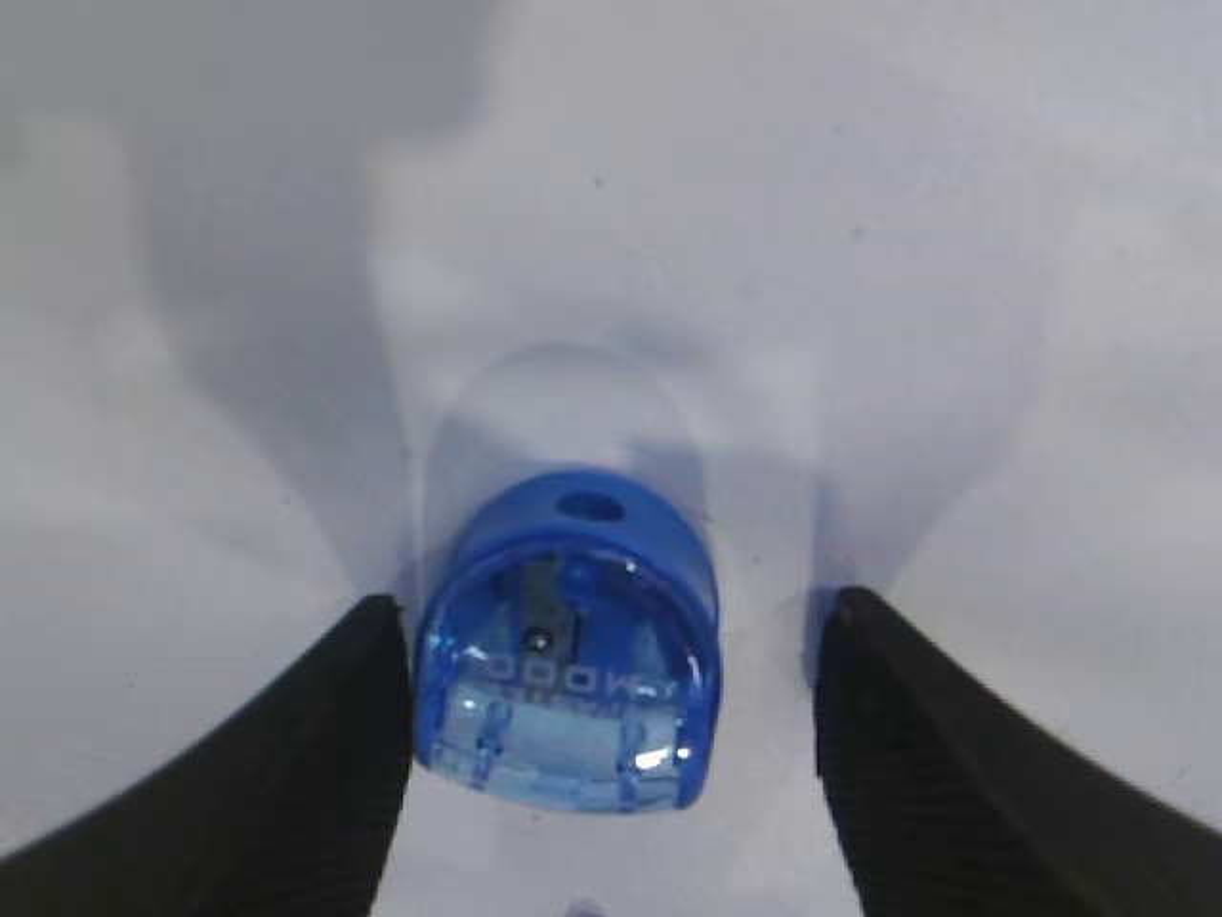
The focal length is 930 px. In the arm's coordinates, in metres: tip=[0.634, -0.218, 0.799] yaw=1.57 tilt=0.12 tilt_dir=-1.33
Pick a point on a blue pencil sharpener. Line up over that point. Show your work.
Blue pencil sharpener: pixel (569, 648)
Where the gripper would land: (605, 619)
Error right in the picture: about -0.002 m
Error up in the picture: about 0.007 m (measured in the arm's xy plane; from this camera angle, the point appears below the landing spot)
Picture right, in the arm's axes = (cos(yaw), sin(yaw)) = (cos(1.57), sin(1.57)) = (0.001, 1.000)
Picture up, in the arm's axes = (-sin(yaw), cos(yaw)) = (-1.000, 0.001)
Move = error right * picture right + error up * picture up = -0.002 * (0.001, 1.000) + 0.007 * (-1.000, 0.001) = (-0.007, -0.002) m
Target = tip + move = (0.634, -0.218) + (-0.007, -0.002) = (0.627, -0.220) m
Distance to move = sqrt((-0.007)^2 + (-0.002)^2) = 0.007 m
Lined up before the move (within 0.02 m)? 0.007 < 0.02, so yes
